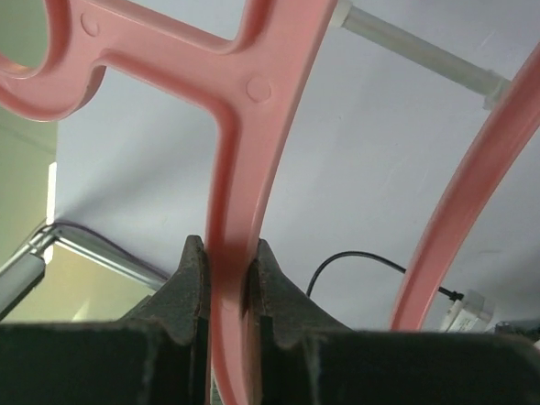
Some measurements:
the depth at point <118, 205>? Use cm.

83.6 centimetres

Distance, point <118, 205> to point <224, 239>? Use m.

0.789 metres

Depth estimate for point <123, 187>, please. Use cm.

80.4 centimetres

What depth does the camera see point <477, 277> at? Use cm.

73.5 centimetres

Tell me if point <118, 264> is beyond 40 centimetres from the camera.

Yes

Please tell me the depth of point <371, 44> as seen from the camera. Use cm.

56.2 centimetres

